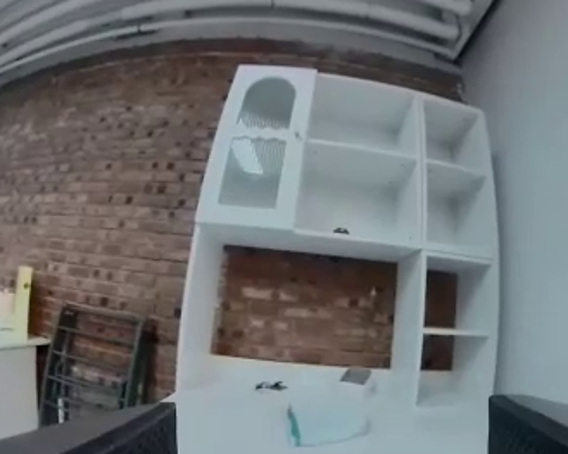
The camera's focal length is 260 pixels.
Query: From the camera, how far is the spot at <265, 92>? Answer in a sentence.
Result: It's about 953 millimetres away.
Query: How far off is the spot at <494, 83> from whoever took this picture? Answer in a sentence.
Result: I'd estimate 1055 millimetres.
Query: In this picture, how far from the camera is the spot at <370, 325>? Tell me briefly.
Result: Somewhere near 971 millimetres.
